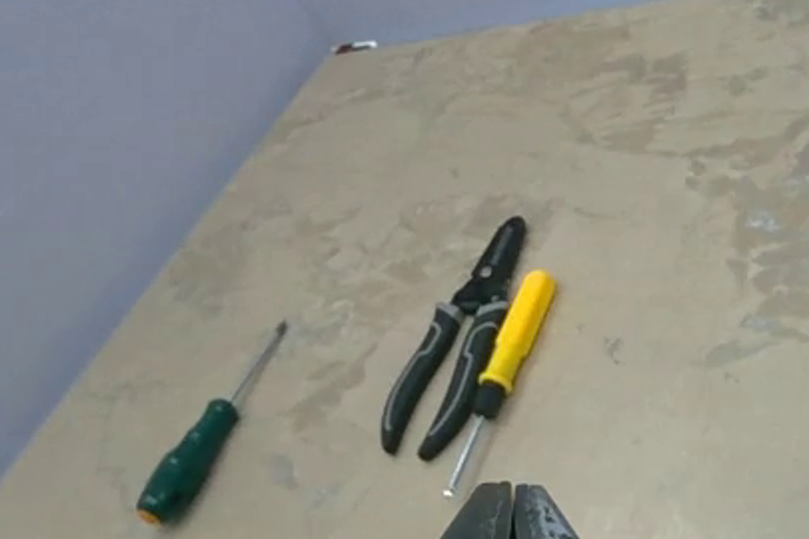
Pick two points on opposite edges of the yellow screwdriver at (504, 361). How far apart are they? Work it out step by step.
Actual span ≈ 14.0 cm
Edge pixels: (445, 493), (545, 273)
Apparent span = √((545 - 445)² + (493 - 273)²) = 242 px
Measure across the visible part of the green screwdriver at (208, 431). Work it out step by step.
Actual span ≈ 16.1 cm
Edge pixels: (149, 521), (282, 322)
Apparent span = √((282 - 149)² + (521 - 322)²) = 239 px
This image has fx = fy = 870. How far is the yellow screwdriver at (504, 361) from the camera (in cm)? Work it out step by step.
Depth = focal length · actual span / apparent span = 870 · 14.0 / 242 = 50.3 cm
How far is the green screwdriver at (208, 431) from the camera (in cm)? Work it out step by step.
Depth = focal length · actual span / apparent span = 870 · 16.1 / 239 = 58.6 cm
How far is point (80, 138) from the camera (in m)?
0.725
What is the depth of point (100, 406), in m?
0.665
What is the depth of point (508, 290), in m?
0.536
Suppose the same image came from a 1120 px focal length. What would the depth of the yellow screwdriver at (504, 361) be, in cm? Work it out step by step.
Depth = focal length · actual span / apparent span = 1120 · 14.0 / 242 = 64.8 cm
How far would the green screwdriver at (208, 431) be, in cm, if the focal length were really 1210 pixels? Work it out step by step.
Depth = focal length · actual span / apparent span = 1210 · 16.1 / 239 = 81.5 cm
